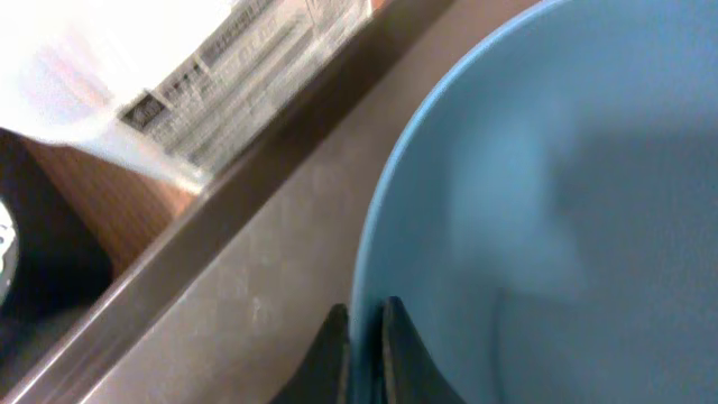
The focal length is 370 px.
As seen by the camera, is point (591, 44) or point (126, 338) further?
point (126, 338)

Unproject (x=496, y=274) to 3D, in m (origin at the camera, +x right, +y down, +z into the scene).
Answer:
(0.047, 0.025, 0.122)

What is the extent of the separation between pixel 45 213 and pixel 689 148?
233 mm

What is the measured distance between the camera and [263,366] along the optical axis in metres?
0.127

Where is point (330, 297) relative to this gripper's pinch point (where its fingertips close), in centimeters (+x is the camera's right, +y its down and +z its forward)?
(-0.9, 0.0, 3.4)

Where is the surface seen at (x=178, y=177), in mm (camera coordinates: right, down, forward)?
(-60, -8, 123)

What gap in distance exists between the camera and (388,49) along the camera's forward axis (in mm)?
148

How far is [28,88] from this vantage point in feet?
0.237

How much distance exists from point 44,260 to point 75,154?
0.221ft

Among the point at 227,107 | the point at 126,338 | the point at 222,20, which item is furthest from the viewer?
the point at 126,338

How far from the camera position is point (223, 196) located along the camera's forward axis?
0.441 feet

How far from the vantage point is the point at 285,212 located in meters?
0.140

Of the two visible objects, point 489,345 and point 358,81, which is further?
point 358,81

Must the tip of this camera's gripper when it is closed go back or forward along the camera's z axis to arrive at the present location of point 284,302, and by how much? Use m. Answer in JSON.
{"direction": "forward", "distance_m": 0.037}

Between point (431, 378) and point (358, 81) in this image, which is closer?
point (431, 378)

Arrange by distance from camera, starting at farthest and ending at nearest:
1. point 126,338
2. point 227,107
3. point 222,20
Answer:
1. point 126,338
2. point 227,107
3. point 222,20

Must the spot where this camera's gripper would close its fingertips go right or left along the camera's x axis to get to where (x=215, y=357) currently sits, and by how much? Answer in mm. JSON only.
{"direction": "left", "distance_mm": 50}

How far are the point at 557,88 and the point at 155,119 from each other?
0.120m

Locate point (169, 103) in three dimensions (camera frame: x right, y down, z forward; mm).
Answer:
(-49, -26, 96)

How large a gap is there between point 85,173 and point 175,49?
0.360ft

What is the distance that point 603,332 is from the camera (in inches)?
4.65

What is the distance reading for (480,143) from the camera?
115 mm

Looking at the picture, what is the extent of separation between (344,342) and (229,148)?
0.084 metres

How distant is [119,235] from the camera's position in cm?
15.1

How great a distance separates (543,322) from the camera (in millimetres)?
120

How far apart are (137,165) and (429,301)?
0.098 meters

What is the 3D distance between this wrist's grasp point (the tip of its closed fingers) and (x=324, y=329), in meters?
0.016
